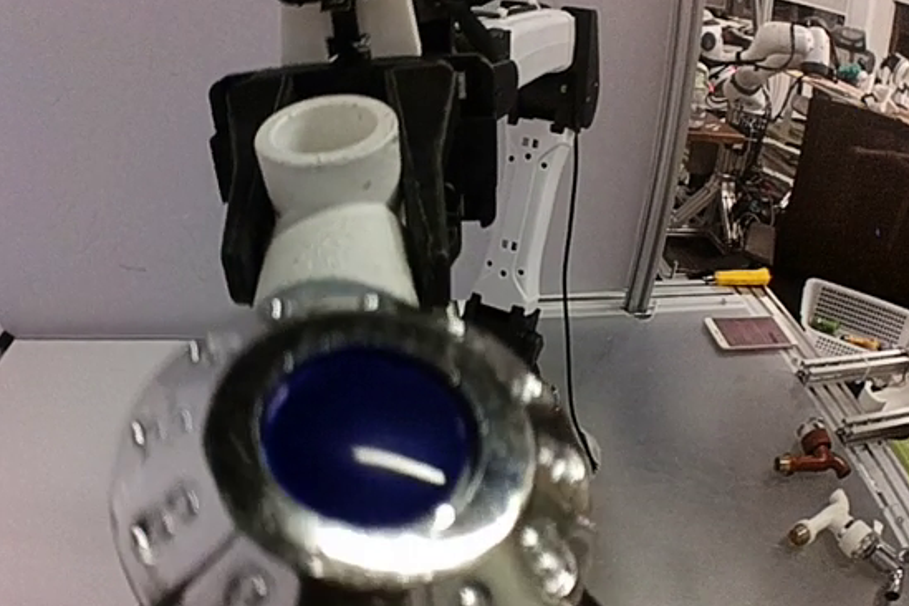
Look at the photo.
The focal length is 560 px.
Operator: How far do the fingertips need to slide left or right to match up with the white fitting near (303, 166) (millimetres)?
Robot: 16 mm left or so.
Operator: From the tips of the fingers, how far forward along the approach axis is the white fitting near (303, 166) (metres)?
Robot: 0.056 m ahead.
